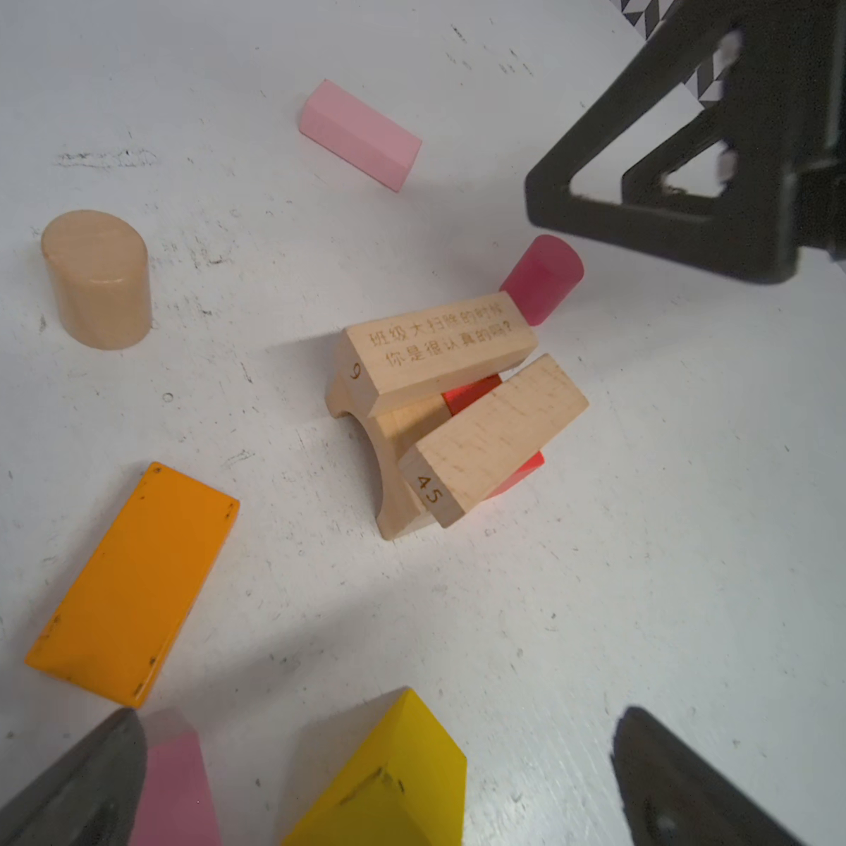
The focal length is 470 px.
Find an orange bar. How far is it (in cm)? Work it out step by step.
Position in the image: (103, 644)
Edge pixels: (89, 560), (189, 610)
Apparent size = √((189 - 89)² + (610 - 560)²) = 112 px
Real size ≈ 2.9 cm
Distance = focal length · real size / apparent size = 470 · 2.9 / 112 = 12.2 cm
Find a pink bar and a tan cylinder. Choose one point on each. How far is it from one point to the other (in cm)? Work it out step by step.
Pink bar: pixel (338, 121), depth ≈ 25.3 cm
Tan cylinder: pixel (94, 248), depth ≈ 14.7 cm
Gap in the image plane ≈ 13.0 cm
Depth gap = 25.3 - 14.7 = 10.6 cm
Straight-line distance = √(gap in the image plane² + depth gap²) = √(13.0² + 10.6²) = 16.8 cm
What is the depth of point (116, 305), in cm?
15.1
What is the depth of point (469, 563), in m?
0.18
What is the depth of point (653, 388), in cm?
27.1
